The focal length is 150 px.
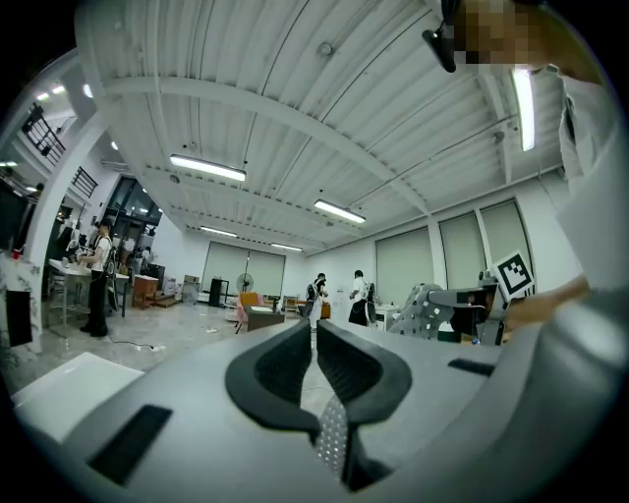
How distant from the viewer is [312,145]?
1758 millimetres

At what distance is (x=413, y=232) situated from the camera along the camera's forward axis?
122.16 inches

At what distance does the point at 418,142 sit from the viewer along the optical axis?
1430 millimetres

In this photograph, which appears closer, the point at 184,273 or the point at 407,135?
the point at 407,135

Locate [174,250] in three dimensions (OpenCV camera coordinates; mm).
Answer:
(-4644, 93, 3966)

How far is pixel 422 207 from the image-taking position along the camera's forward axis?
2465 millimetres

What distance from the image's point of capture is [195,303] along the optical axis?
4.36 meters

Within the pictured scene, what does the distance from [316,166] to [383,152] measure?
99.4cm

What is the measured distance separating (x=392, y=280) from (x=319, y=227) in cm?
245.0

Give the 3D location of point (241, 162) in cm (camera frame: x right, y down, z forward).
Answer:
(-111.9, -135.4, 204.6)

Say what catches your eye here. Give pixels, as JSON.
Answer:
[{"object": "mat", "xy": [429, 309]}]

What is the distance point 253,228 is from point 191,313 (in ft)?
10.23

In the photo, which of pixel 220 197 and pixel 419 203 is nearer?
pixel 419 203

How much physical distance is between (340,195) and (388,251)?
199.8 cm

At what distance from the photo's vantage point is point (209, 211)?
3.70 m

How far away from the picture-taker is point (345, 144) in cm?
156.8

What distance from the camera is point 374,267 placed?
3828 millimetres

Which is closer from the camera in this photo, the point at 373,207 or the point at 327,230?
the point at 373,207
